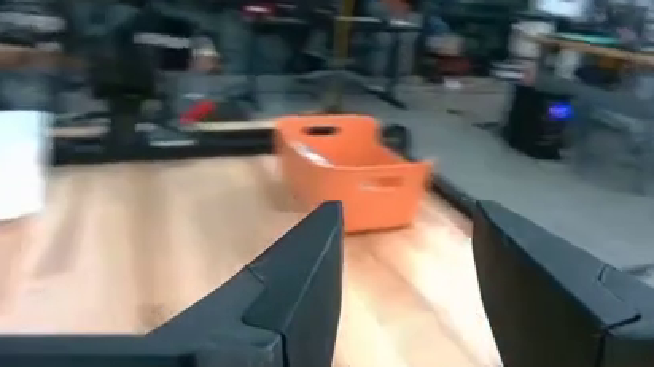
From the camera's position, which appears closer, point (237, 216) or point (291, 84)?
point (237, 216)

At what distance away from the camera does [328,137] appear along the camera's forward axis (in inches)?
27.42

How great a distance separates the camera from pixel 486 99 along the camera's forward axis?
4.848 m

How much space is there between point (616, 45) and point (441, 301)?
3.272 metres

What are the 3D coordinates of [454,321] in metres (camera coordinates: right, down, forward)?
(0.099, 0.107, 0.404)

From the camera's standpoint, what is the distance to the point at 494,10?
15.505 feet

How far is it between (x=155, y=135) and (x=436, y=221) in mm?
397

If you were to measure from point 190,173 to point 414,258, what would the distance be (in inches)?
11.54

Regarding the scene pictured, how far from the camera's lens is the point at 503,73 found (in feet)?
16.179

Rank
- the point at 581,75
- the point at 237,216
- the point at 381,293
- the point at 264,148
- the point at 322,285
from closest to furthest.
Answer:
the point at 322,285 < the point at 381,293 < the point at 237,216 < the point at 264,148 < the point at 581,75

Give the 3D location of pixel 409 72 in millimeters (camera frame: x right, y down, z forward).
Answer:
(772, -1036, 4702)

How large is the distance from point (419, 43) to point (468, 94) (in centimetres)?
74.4

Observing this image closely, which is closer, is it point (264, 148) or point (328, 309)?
point (328, 309)

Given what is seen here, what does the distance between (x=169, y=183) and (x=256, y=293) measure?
1.828 ft

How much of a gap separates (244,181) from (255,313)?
56.4 cm

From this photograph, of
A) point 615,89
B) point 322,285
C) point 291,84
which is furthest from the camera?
point 291,84

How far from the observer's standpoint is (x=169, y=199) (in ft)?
1.840

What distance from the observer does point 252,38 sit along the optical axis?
4.014m

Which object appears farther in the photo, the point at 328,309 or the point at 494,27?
the point at 494,27

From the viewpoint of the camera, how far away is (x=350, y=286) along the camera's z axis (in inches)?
17.27

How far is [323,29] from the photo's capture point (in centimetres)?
419.1

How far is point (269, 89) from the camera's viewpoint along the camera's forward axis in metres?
4.125

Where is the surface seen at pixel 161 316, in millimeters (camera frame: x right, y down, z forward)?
(-117, 94, 388)
